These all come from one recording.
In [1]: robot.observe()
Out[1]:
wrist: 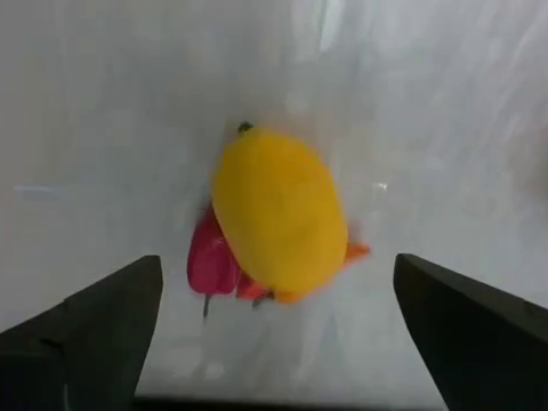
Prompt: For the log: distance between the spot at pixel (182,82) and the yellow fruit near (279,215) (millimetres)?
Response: approximately 66 millimeters

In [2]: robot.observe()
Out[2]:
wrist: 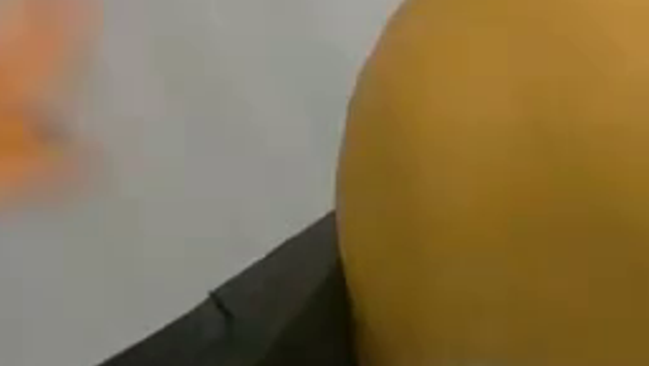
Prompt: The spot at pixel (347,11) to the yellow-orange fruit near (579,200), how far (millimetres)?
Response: approximately 158 millimeters

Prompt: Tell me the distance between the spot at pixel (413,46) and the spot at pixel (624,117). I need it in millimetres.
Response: approximately 22 millimeters

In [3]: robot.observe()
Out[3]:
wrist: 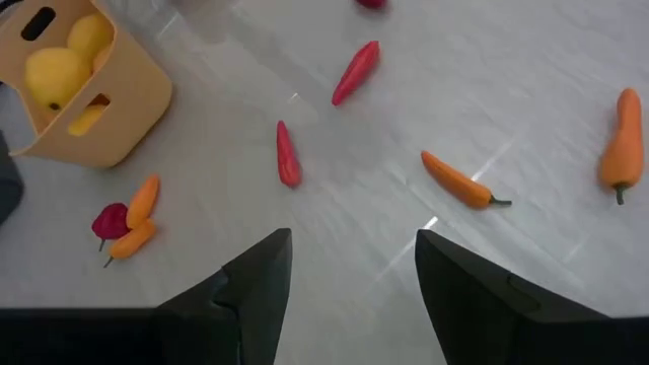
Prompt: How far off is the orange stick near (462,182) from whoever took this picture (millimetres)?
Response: approximately 197 millimeters

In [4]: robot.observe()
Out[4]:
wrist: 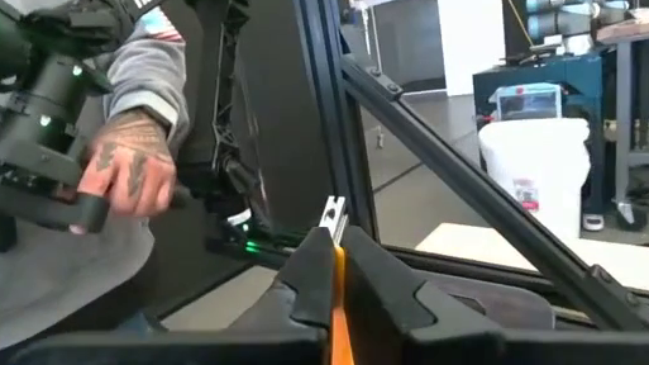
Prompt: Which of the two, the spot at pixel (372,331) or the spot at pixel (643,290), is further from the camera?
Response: the spot at pixel (643,290)

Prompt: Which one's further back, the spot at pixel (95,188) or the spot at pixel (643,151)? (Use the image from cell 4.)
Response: the spot at pixel (643,151)

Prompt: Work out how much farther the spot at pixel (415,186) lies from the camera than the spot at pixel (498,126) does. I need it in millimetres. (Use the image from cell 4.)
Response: approximately 1110 millimeters

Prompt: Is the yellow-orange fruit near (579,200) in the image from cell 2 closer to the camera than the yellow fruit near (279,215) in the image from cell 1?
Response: yes

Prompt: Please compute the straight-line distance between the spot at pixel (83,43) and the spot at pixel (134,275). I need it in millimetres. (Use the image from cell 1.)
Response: approximately 94 millimeters

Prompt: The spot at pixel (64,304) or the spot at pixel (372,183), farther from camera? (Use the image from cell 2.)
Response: the spot at pixel (64,304)

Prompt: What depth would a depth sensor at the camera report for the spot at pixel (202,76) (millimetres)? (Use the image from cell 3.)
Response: approximately 334 millimeters

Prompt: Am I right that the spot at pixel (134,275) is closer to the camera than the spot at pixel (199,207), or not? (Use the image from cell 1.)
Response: yes

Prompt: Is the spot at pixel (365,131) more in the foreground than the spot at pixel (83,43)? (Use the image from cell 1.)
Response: no

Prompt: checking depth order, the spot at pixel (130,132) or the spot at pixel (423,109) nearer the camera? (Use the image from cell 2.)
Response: the spot at pixel (423,109)

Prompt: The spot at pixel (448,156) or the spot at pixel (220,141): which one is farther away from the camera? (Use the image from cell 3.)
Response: the spot at pixel (220,141)

